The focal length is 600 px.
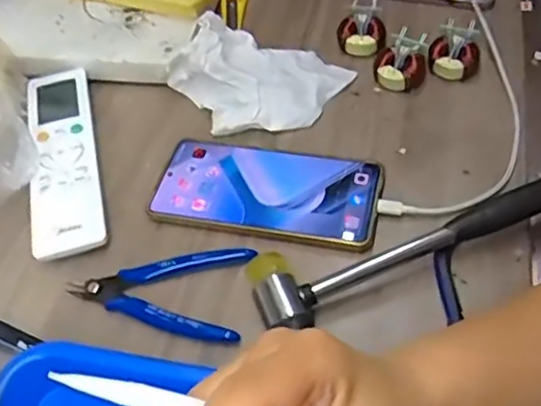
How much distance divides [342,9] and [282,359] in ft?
1.395

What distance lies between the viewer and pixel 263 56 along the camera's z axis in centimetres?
53.0

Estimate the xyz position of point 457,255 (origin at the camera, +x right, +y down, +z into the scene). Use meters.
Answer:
(0.127, 0.036, 0.403)

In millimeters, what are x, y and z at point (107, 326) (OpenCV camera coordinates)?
(-105, 80, 402)

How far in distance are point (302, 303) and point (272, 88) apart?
0.674 ft

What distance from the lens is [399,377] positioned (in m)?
0.237

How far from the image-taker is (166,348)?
1.283ft

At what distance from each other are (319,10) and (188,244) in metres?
0.268

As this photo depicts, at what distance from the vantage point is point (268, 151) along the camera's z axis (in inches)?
18.46

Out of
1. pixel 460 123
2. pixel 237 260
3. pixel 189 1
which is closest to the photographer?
pixel 237 260

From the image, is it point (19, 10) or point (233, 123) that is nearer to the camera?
point (233, 123)

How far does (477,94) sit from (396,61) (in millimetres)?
73

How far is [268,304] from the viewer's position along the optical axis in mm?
370

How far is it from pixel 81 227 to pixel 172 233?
6.2cm

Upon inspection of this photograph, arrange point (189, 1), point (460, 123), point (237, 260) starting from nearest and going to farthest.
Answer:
1. point (237, 260)
2. point (460, 123)
3. point (189, 1)

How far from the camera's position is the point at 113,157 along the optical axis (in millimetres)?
485

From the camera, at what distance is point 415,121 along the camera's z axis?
0.489 m

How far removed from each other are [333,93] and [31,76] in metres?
0.266

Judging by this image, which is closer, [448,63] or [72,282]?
[72,282]

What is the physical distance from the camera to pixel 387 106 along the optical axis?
0.500 meters

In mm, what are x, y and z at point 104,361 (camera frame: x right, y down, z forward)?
(-94, 91, 354)

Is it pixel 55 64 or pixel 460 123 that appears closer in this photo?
pixel 460 123

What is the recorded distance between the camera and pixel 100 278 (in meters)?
0.419
